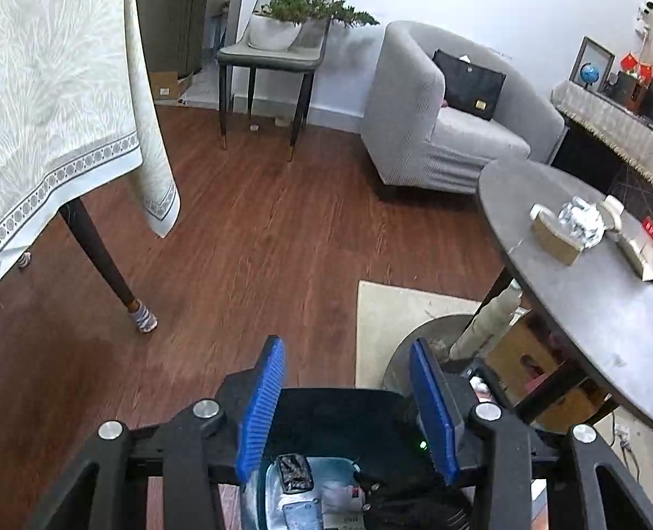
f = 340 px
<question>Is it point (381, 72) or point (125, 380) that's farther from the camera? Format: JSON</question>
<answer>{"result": "point (381, 72)"}</answer>
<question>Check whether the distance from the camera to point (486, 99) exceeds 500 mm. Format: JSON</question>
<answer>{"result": true}</answer>
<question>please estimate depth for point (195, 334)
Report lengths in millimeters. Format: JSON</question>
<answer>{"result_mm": 735}</answer>
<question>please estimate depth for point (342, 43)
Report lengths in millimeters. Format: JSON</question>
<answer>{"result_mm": 1430}</answer>
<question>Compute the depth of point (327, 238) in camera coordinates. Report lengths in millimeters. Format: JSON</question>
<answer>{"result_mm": 1060}</answer>
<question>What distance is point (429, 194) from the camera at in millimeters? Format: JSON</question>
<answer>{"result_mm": 1382}</answer>
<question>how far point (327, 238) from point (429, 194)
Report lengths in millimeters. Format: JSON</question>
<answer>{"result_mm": 583}</answer>
